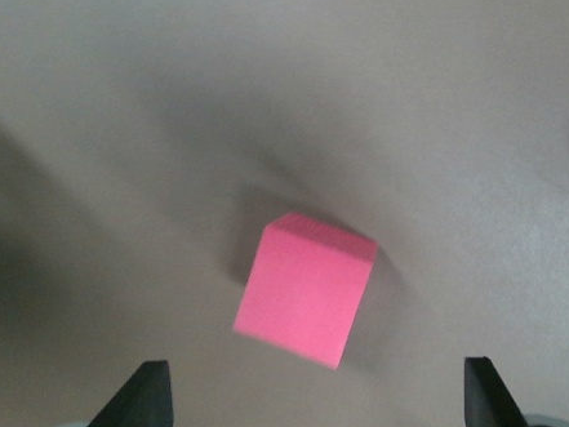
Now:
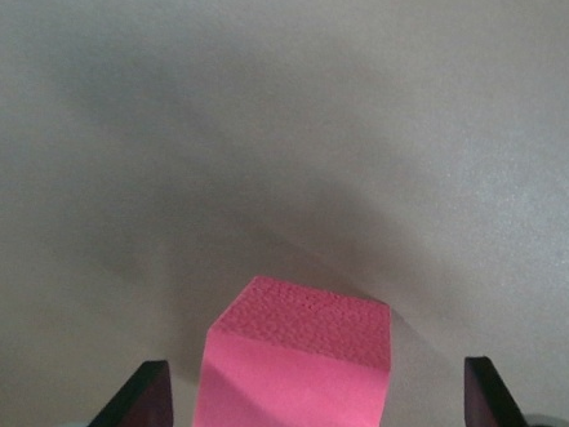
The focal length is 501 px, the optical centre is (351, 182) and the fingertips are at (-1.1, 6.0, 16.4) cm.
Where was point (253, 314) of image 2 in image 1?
[290, 226]
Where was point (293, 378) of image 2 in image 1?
[312, 261]
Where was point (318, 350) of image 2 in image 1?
[329, 247]
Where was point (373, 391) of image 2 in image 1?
[360, 272]
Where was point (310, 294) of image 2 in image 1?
[326, 226]
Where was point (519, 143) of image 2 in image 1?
[476, 144]
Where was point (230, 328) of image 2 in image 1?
[278, 227]
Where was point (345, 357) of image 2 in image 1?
[345, 253]
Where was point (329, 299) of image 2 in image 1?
[337, 231]
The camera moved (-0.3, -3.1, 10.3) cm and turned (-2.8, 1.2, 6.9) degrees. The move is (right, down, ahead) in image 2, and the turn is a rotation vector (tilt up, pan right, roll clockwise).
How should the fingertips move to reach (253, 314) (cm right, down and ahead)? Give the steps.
Same point in image 1: (290, 226)
Lens distortion: small
With the camera's turn undone = (290, 226) rotated by (2.8, -1.2, -6.9) degrees = (284, 209)
Shift in y = 209 - 314 = -105 px
Pixels from centre = 209 - 182 = 27 px
Depth = (focal length * move down - pixels from centre * move ahead) / shift = (501 * (-3.1) - 27 * 10.3) / (-105) = (-1553.1 - 278.1) / (-105) = -1831.2 / (-105) = 17.4 cm
Right of the camera = (x - centre x) * depth / focal length = (253 - 351) * 17.4 / 501 = -3.4 cm
Down from the camera = (y - centre y) * depth / focal length = (314 - 182) * 17.4 / 501 = 4.6 cm
Offset = (right, down, depth) - fingertips = (-3.4, 4.6, 17.4) - (-1.1, 6.0, 16.4) = (-2.3, -1.4, 1.0) cm
Between the fingers? maybe
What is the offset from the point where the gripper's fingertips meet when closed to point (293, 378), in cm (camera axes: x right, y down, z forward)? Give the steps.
Same point in image 1: (312, 261)
Lens distortion: small
With the camera's turn undone = (312, 261) rotated by (2.8, -1.2, -6.9) degrees = (310, 241)
Shift in y = 241 - 378 = -137 px
Pixels from centre = 241 - 182 = 59 px
Depth = (focal length * move down - pixels from centre * move ahead) / shift = (501 * (-3.1) - 59 * 10.3) / (-137) = (-1553.1 - 607.7) / (-137) = -2160.8 / (-137) = 15.8 cm
Right of the camera = (x - centre x) * depth / focal length = (293 - 351) * 15.8 / 501 = -1.8 cm
Down from the camera = (y - centre y) * depth / focal length = (378 - 182) * 15.8 / 501 = 6.2 cm
Offset = (right, down, depth) - fingertips = (-1.8, 6.2, 15.8) - (-1.1, 6.0, 16.4) = (-0.7, 0.2, -0.6) cm
Between the fingers? yes
